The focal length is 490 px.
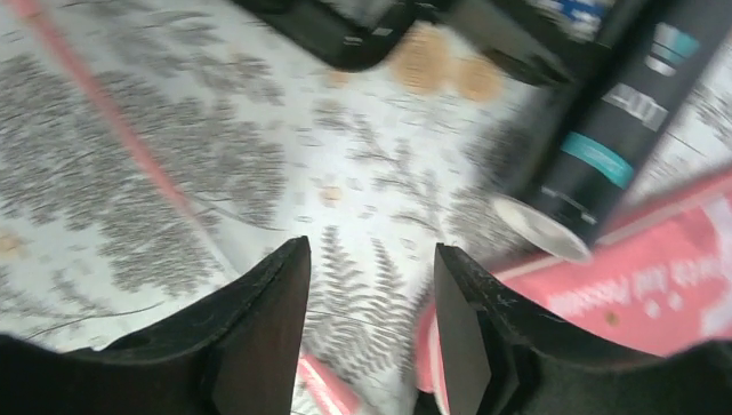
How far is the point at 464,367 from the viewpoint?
96mm

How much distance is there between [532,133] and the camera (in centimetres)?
32.3

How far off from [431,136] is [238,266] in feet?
0.444

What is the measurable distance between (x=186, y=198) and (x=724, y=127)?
411 mm

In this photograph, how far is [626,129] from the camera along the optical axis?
0.267 m

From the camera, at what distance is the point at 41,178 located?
0.758ft

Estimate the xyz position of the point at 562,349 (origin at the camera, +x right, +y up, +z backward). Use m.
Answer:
(0.029, -0.021, -0.072)

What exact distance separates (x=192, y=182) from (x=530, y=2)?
197 mm

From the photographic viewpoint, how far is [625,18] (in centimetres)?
27.8

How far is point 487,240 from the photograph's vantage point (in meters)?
0.322

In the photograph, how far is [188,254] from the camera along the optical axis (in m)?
0.259

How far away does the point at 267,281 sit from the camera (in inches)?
4.24

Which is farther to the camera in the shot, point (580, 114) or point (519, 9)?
point (580, 114)

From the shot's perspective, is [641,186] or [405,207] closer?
[405,207]

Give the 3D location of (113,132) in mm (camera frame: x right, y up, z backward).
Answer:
(-122, 37, -238)

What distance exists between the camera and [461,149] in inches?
12.02

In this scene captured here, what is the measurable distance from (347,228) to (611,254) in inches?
7.18

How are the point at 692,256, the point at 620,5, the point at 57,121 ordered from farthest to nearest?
the point at 692,256 → the point at 620,5 → the point at 57,121

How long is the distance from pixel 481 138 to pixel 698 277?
7.96 inches

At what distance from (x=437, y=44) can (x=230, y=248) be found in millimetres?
168

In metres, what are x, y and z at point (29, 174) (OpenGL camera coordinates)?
(-0.156, 0.015, -0.229)

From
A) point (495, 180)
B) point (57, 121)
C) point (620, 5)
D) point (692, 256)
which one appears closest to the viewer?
point (57, 121)

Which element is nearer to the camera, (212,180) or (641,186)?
(212,180)
